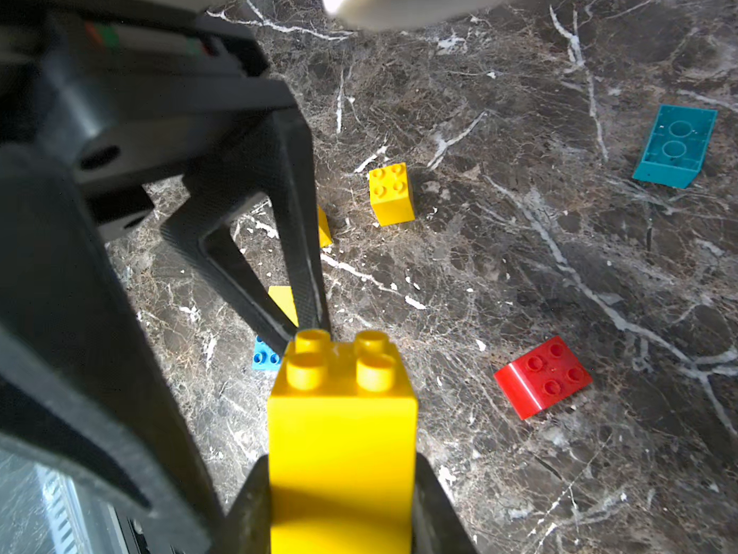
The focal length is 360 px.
In the camera view, which horizontal direction from the red brick at (543, 377) is the gripper in? Answer: Left.
To steer the gripper away from the yellow brick at (340, 437), which vertical direction in the image is correct? Answer: Down.
Which direction, right or left, would a robot push the yellow brick at (340, 437) to get it to the red brick at (543, 377)? Answer: Right.
Would moving the gripper ahead by 0.078m leave its fingertips short of the red brick at (543, 377)? Answer yes or no. Answer: Yes.
Does the red brick at (543, 377) lie farther from the camera than the yellow brick at (340, 437), or closer to it? Answer: Farther.
